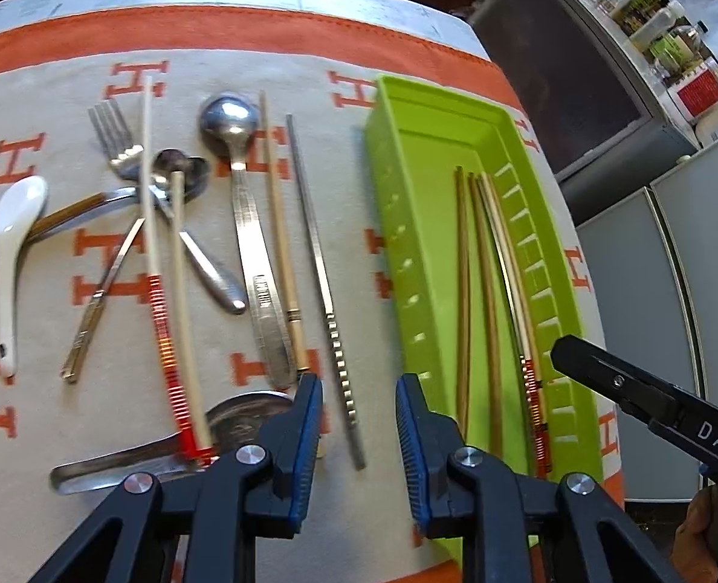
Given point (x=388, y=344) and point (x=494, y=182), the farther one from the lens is point (x=494, y=182).
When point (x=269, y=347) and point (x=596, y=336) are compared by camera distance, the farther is point (x=596, y=336).
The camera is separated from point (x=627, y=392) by 12.8 centimetres.
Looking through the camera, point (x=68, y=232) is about 16.1 centimetres away.
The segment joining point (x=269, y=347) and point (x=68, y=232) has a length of 13.6 centimetres.
